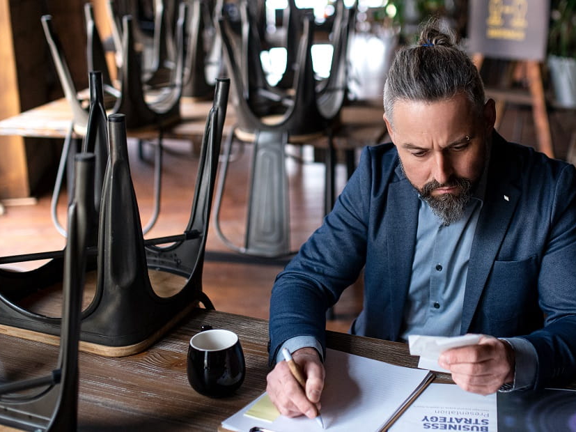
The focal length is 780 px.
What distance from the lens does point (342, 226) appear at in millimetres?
1629

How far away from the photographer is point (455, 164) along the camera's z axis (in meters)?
1.42

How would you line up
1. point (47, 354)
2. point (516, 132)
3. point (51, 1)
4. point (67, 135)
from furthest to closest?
1. point (516, 132)
2. point (51, 1)
3. point (67, 135)
4. point (47, 354)

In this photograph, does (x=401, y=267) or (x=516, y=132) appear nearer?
(x=401, y=267)

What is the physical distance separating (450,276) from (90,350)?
0.71m

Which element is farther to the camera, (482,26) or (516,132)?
(516,132)

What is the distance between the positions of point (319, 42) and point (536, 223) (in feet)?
19.2

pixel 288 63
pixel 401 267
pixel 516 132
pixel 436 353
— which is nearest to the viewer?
pixel 436 353

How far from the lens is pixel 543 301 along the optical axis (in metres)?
1.48

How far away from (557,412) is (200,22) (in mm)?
2681

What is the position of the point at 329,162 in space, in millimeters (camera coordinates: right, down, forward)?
(162, -206, 3014)

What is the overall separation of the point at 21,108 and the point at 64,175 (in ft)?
2.48

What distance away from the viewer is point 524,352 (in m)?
1.20

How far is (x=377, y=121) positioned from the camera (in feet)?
10.5

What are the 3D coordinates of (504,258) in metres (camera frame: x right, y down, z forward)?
(0.42, 0.08, 1.49)

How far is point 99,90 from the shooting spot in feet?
5.05

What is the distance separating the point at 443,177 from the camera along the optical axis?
1411 mm

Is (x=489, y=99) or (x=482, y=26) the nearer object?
(x=489, y=99)

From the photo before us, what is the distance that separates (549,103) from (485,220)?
9.21 feet

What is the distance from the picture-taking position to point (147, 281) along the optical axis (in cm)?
132

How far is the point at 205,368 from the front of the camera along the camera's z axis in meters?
1.18

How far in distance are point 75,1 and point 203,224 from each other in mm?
3992

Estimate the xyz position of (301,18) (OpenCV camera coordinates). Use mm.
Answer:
(81, -1197, 4739)
